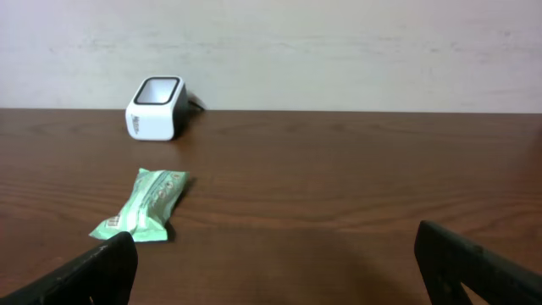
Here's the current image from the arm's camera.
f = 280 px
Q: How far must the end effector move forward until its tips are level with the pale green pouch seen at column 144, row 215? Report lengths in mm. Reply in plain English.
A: The forward distance from the fingertips along the approach axis to the pale green pouch seen at column 144, row 215 is 158 mm.
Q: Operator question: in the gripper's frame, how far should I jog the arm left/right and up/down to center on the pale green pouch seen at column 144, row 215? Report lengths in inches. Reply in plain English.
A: In the gripper's own frame, pointing the fingers straight at the pale green pouch seen at column 144, row 215 calls for a shift of 5.1 in to the left and 4.2 in down.
